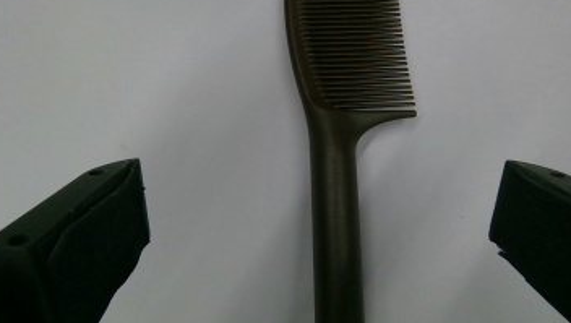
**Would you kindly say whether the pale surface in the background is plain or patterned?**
Plain

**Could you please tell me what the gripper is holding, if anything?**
Nothing

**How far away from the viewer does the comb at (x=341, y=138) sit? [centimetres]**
14.1 cm

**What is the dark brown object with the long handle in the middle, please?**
A comb

